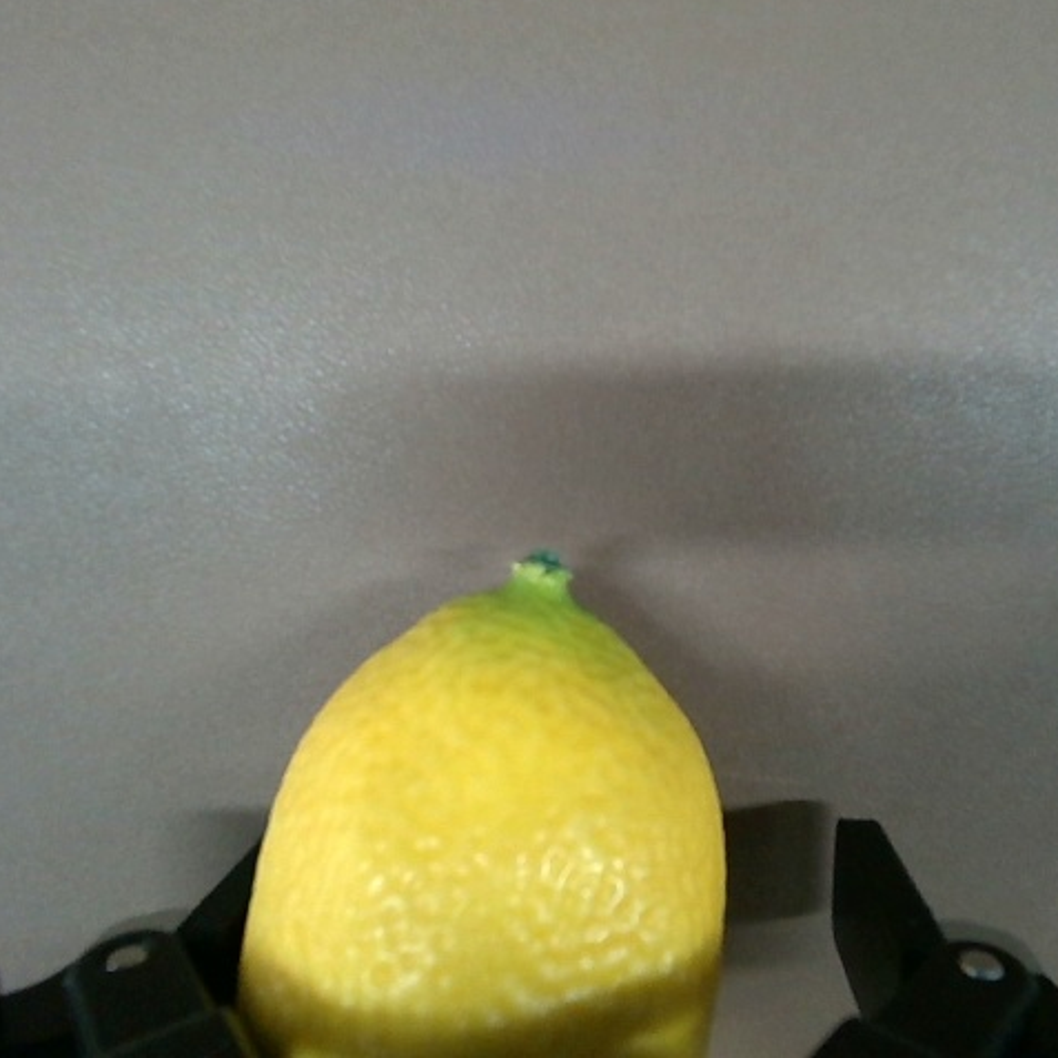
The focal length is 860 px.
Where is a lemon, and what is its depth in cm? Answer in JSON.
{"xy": [489, 875], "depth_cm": 9.2}
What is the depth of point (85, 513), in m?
0.136
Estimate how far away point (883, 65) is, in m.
0.136
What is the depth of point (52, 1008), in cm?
10.3
